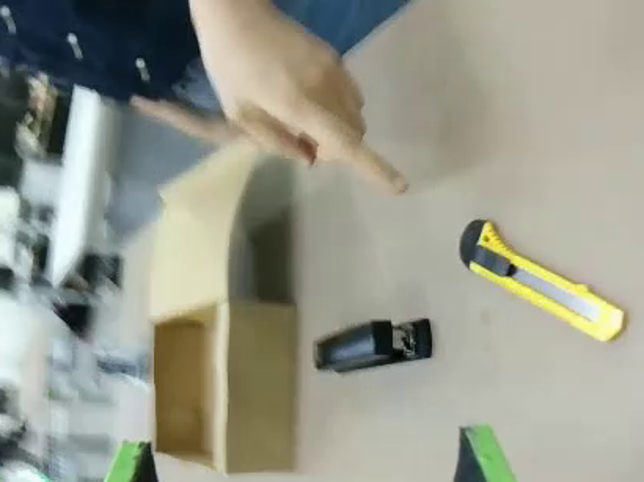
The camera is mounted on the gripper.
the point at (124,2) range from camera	26in
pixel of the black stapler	(374,346)
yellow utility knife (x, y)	(542,284)
